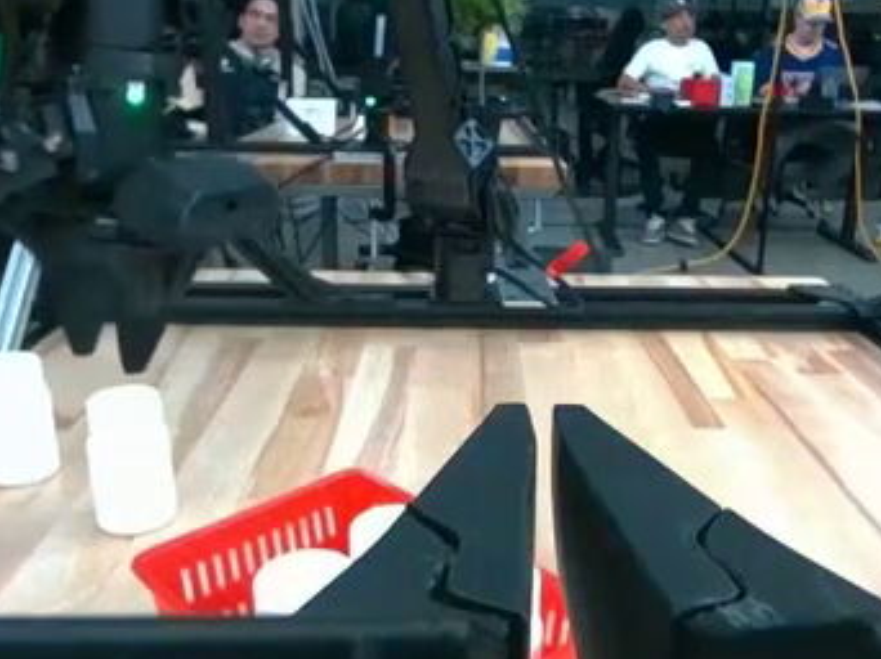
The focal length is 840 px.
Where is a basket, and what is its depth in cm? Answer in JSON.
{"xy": [194, 570], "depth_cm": 33.7}
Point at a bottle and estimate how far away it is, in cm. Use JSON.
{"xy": [16, 438], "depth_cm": 47.7}
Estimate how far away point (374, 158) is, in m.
1.70
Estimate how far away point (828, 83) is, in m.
4.00
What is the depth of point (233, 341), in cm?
72.0
